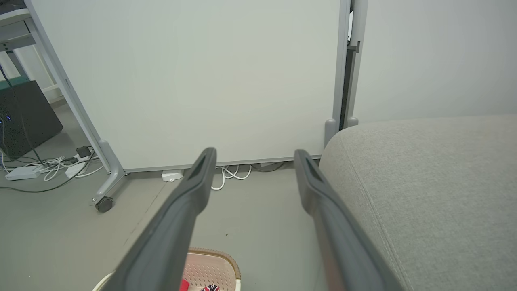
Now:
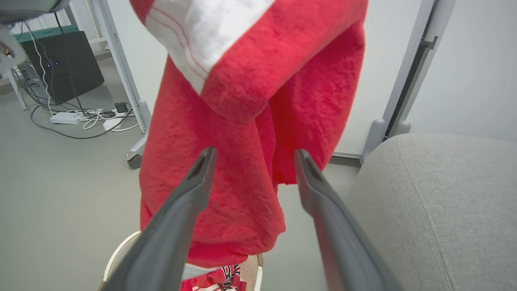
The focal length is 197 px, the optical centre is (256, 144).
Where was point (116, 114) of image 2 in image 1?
[79, 160]
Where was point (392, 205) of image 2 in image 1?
[341, 192]
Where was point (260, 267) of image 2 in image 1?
[238, 281]
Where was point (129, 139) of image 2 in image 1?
[94, 183]
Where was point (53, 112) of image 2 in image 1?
[9, 169]
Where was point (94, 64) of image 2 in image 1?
[50, 112]
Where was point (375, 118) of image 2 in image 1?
[326, 119]
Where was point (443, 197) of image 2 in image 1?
[377, 174]
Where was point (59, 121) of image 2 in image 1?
[17, 178]
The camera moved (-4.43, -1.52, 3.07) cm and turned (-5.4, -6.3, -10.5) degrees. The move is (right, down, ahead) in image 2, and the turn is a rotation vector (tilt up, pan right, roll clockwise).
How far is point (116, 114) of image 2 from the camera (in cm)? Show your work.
Same point in image 1: (79, 160)
Lens distortion: too large to triangulate
Estimated depth ≈ 123.8 cm
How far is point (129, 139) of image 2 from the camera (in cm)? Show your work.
Same point in image 1: (94, 183)
Lens distortion: small
With the camera's turn undone = (94, 183) rotated by (5.4, 6.3, 10.5) degrees = (126, 136)
Parallax in x = 126 - 129 = -3 px, too small to triangulate
Estimated depth ≈ 103.9 cm
